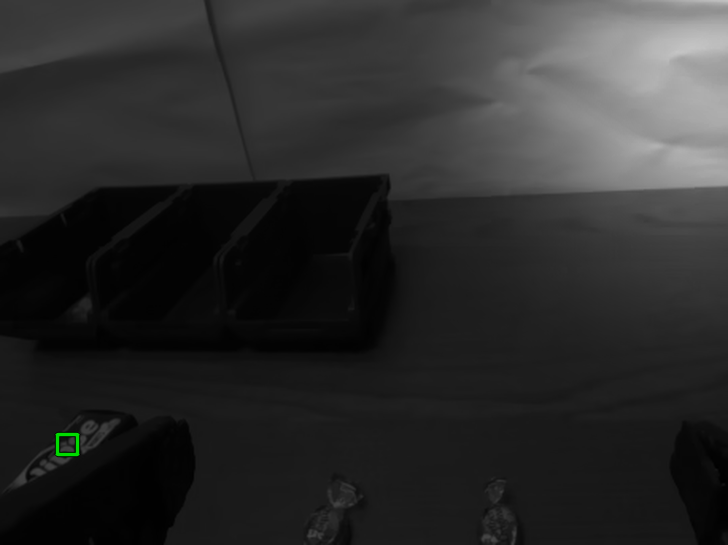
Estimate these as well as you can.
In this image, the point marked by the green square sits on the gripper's left.
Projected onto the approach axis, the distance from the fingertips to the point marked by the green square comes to 5.3 inches.
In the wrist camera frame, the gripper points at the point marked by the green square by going down.
